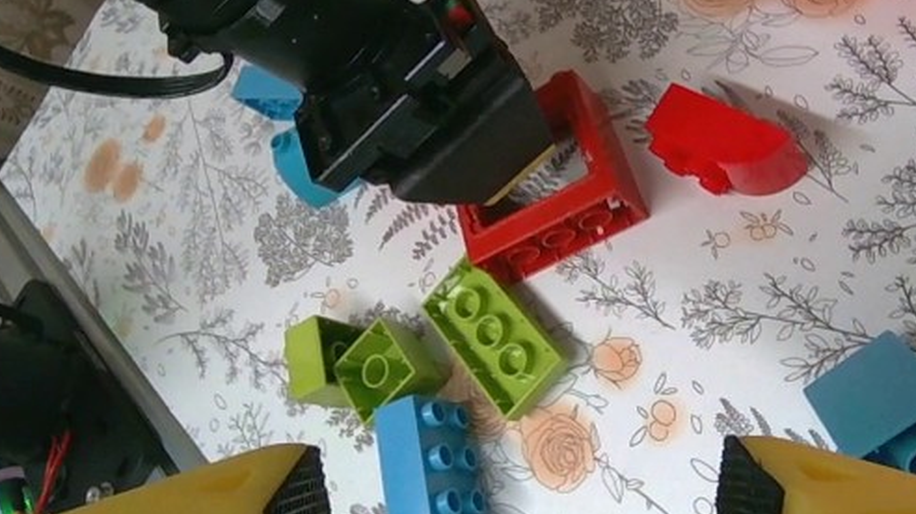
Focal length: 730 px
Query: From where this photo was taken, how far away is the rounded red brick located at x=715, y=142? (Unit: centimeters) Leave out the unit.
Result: 24.1
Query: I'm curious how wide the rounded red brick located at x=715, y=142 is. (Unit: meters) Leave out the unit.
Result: 0.030
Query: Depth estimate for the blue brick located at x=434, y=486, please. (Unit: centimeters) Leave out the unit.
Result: 25.5
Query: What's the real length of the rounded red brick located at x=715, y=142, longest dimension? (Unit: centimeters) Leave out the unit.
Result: 5.6
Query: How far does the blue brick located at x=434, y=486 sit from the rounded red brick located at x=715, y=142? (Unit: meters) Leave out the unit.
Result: 0.154
